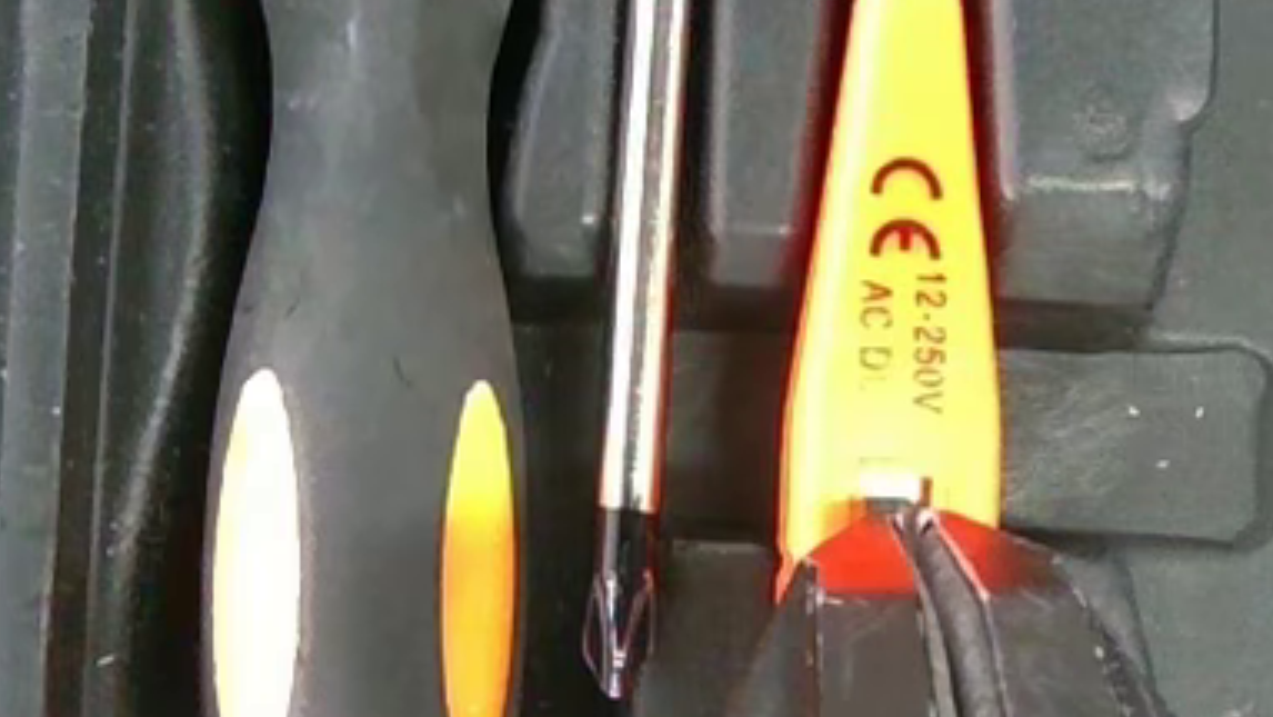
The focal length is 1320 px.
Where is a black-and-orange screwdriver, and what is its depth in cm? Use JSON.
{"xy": [358, 551], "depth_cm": 9.2}
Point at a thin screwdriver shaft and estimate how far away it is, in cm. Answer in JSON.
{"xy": [634, 321], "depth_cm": 10.3}
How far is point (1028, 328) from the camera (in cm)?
11.2
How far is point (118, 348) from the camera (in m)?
0.094
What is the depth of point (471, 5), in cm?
10.0
